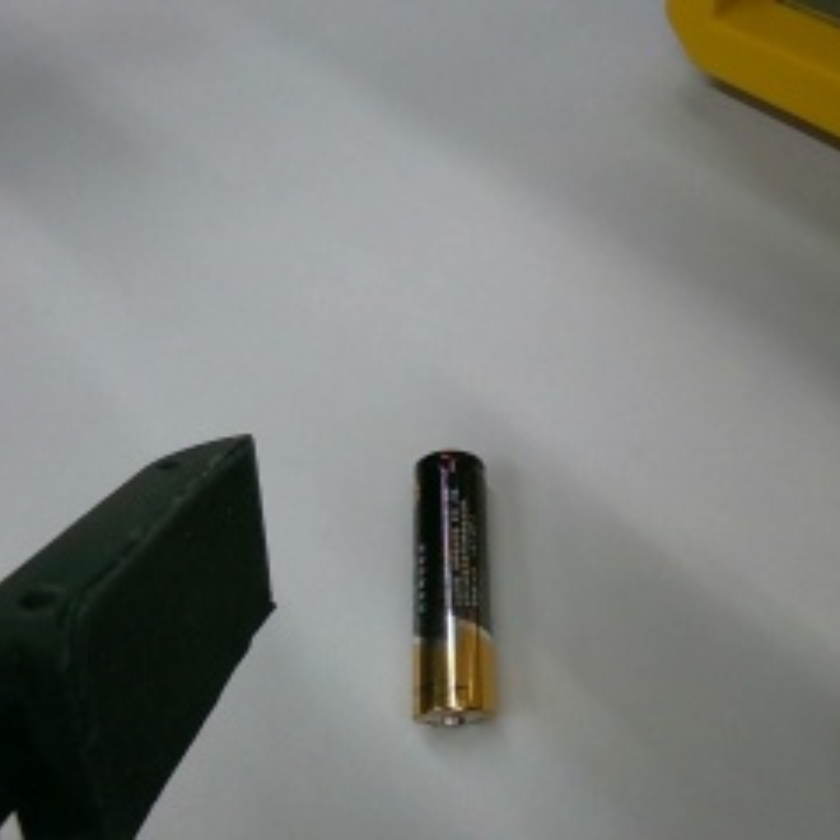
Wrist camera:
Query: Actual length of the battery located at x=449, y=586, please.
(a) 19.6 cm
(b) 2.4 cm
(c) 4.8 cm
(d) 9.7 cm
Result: c
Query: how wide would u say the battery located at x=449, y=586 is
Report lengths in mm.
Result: 13 mm
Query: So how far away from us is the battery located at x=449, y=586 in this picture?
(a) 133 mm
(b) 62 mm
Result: a
